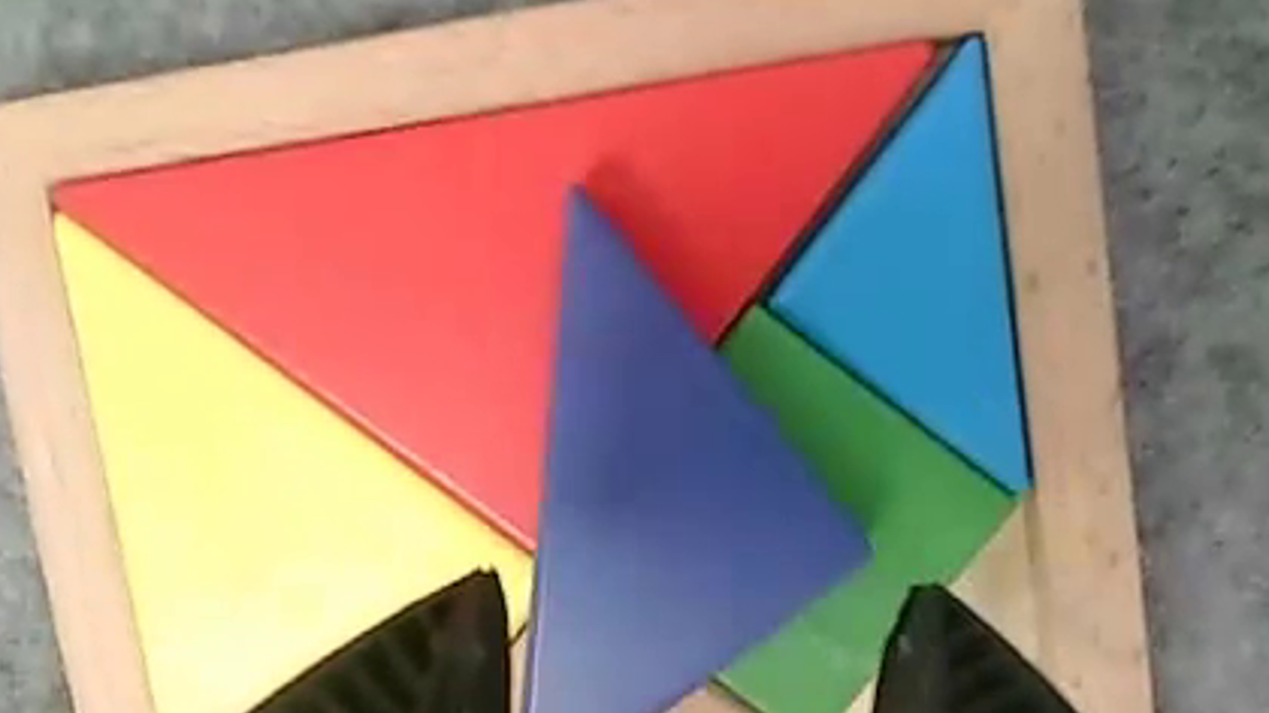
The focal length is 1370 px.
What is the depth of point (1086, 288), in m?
0.15
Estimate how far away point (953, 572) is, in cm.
15.5
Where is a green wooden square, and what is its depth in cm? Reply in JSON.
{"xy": [883, 539], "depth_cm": 15.5}
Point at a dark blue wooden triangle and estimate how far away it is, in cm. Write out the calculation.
Position in the image: (663, 500)
Edges: (542, 501), (861, 528)
Apparent size = √((861 − 542)² + (528 − 501)²) = 320 px
True size ≈ 3.5 cm
Depth = focal length × true size ÷ apparent size = 1370 × 3.5 ÷ 320 = 15.0 cm
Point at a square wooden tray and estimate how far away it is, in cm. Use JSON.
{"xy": [530, 55], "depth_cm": 14.9}
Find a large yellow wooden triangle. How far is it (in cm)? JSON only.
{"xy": [240, 500], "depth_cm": 16.2}
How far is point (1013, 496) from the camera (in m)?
0.15
